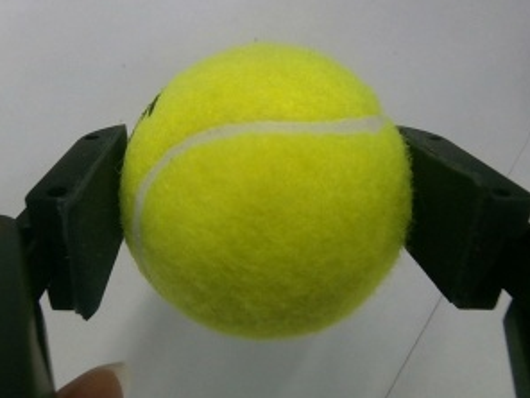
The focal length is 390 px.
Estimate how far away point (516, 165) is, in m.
0.201
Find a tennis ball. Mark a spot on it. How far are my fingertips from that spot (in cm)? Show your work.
Where the fingertips would meet: at (250, 169), depth ≈ 10.8 cm
Tennis ball: at (265, 194), depth ≈ 6.6 cm
Forward = object depth - fingertip depth = 6.6 - 10.8 = -4.2 cm
Right of the fingertips ≈ 0.1 cm
Down from the fingertips ≈ 0.6 cm
Total distance = sqrt(forward^2 + right^2 + down^2) = sqrt((-4.2)^2 + 0.1^2 + 0.6^2) = 4.2 cm
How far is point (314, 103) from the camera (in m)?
0.070
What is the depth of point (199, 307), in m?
0.076
